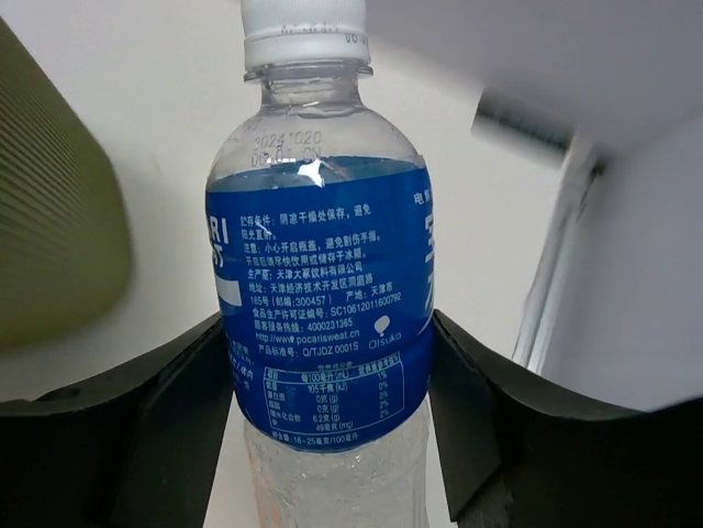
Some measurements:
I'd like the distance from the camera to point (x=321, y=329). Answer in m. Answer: 0.095 m
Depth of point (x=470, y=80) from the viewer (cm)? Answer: 46.0 cm
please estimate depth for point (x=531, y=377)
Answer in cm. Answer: 8.9 cm
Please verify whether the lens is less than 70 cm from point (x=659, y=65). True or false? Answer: true
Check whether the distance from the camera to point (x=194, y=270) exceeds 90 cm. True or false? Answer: false
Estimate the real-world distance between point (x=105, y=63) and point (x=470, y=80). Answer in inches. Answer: 14.9 in
